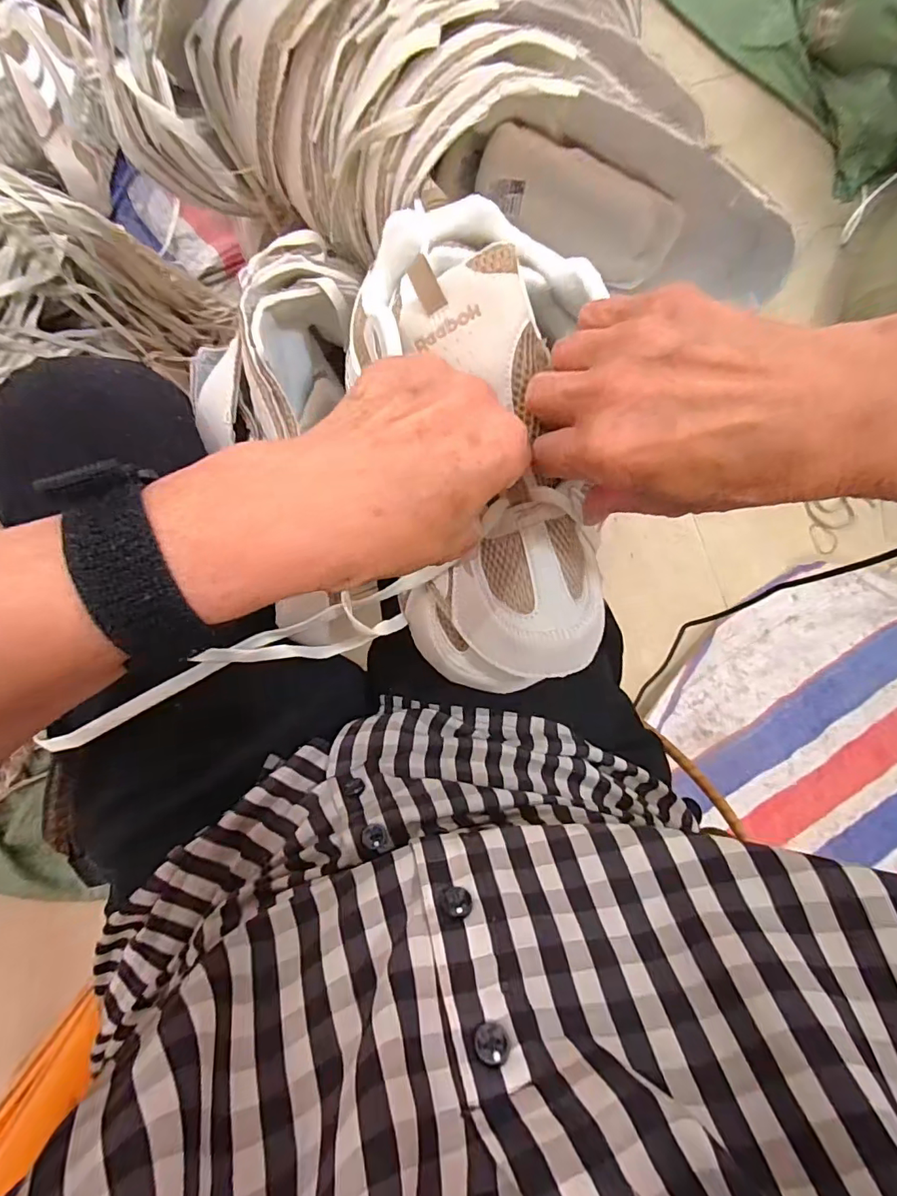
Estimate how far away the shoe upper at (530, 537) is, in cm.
27.2
